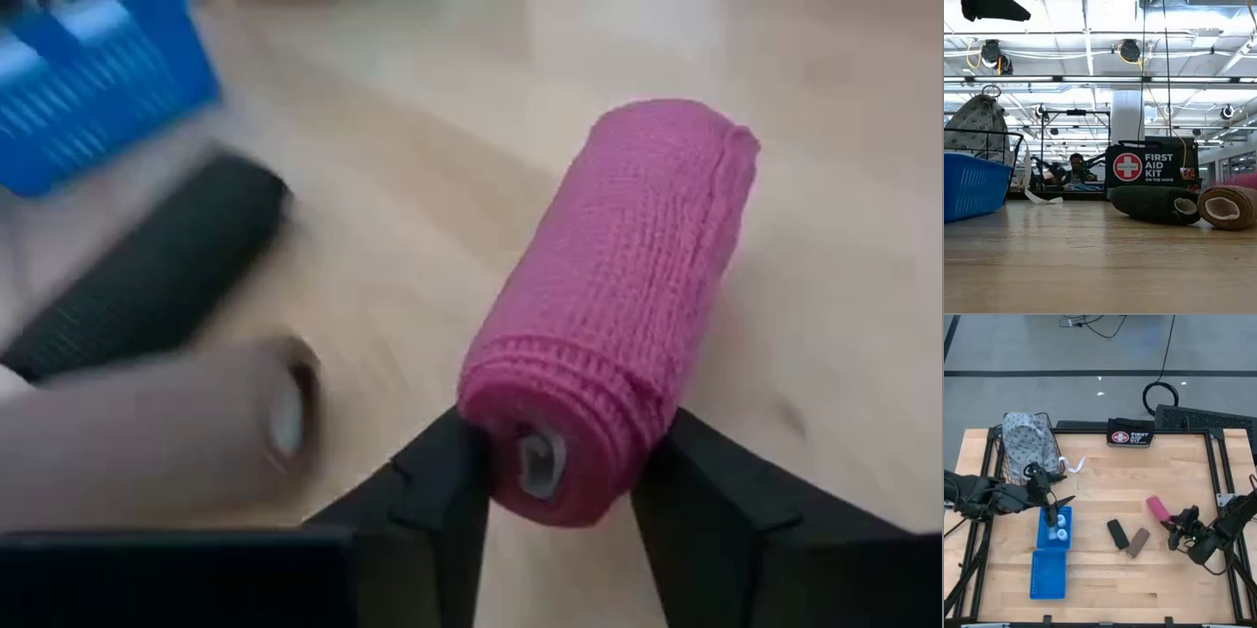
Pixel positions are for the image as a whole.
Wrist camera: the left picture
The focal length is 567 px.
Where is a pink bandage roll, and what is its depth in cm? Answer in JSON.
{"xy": [616, 301], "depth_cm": 8.9}
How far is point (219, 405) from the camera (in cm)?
14.2
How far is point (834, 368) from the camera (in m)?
0.143
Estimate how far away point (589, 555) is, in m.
0.129
